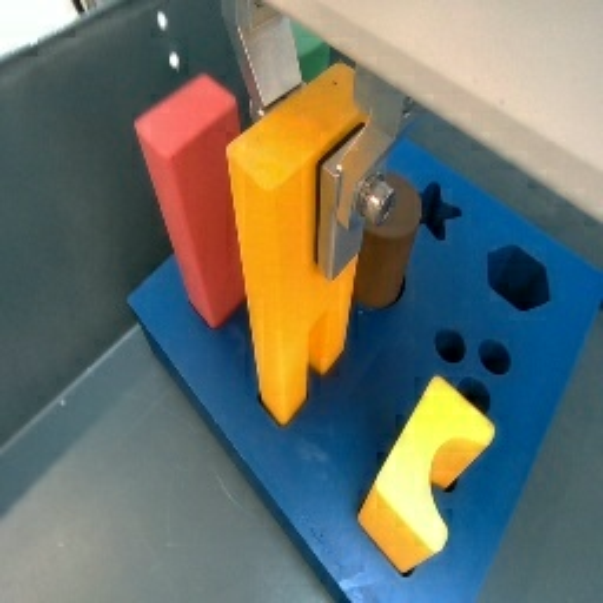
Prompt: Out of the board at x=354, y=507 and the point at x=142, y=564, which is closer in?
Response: the board at x=354, y=507

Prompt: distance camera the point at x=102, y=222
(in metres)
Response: 0.246 metres

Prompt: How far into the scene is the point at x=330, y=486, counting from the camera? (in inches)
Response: 7.3 inches

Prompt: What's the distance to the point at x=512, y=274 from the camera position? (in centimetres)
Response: 26.7 centimetres

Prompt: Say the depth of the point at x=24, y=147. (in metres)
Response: 0.203 metres

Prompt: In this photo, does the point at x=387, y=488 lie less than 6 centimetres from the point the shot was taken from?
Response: nope

